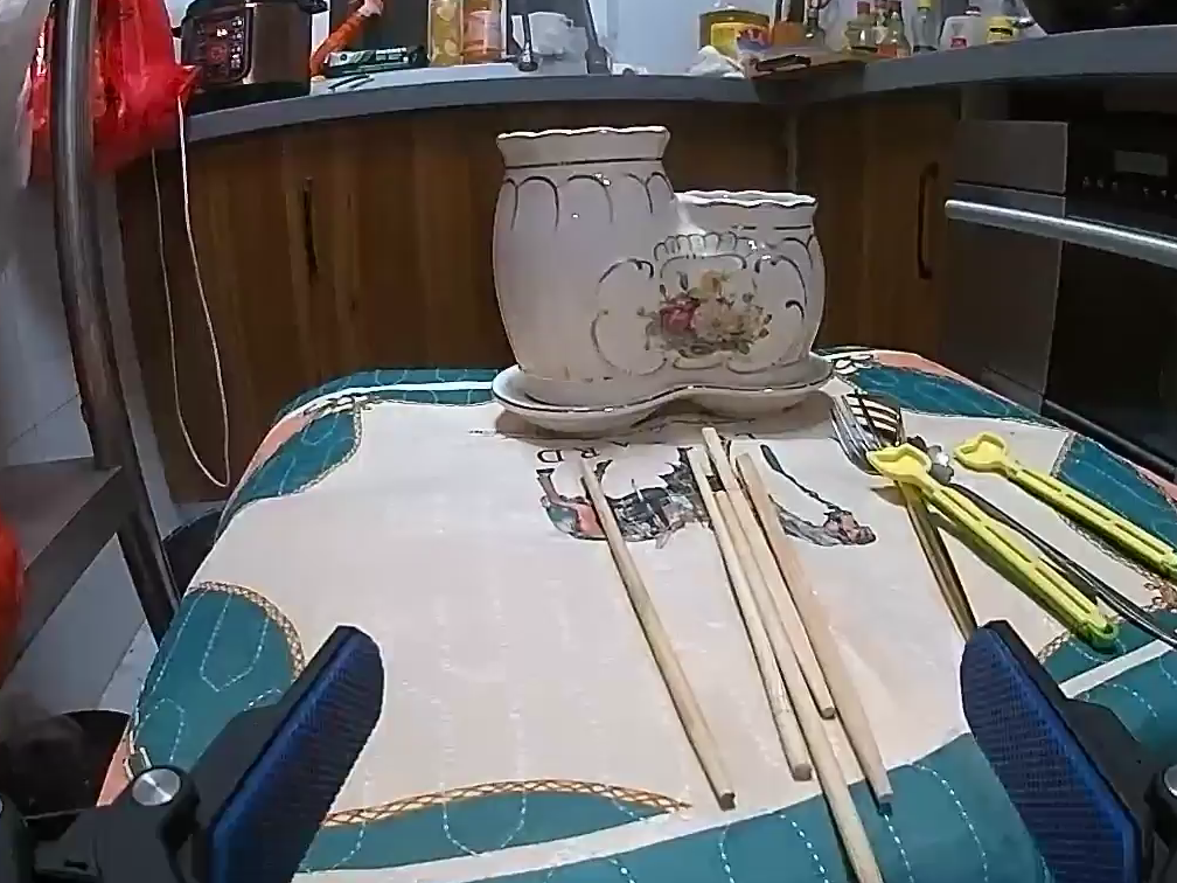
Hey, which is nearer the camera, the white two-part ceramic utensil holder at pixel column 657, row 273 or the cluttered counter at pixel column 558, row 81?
The white two-part ceramic utensil holder
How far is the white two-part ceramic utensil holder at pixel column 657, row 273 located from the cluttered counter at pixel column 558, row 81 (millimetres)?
893 millimetres
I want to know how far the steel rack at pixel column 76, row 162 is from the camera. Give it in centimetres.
35.1 centimetres
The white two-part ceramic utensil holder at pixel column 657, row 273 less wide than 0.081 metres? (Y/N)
N
